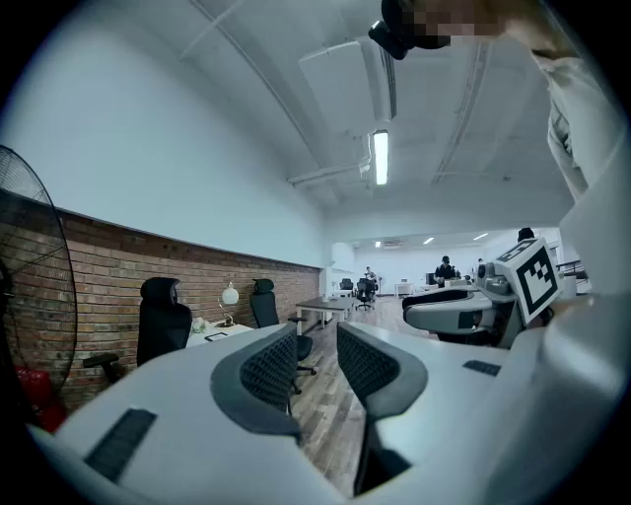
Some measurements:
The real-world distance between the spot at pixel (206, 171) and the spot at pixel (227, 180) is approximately 0.233 meters.
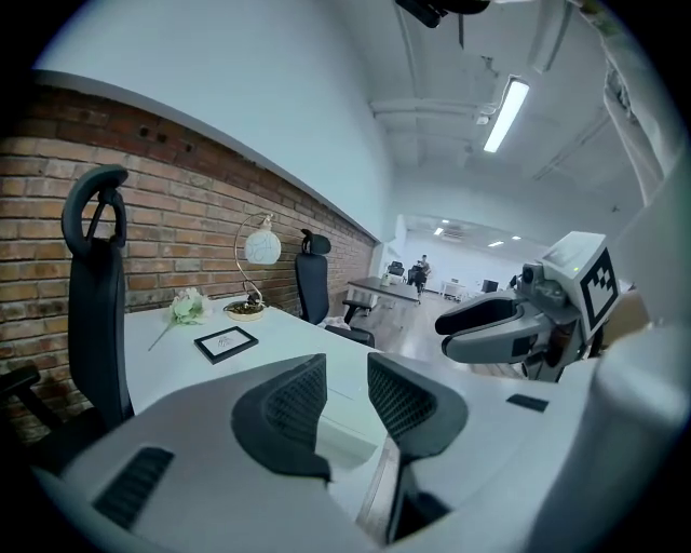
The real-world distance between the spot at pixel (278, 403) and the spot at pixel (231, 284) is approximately 0.863 meters.
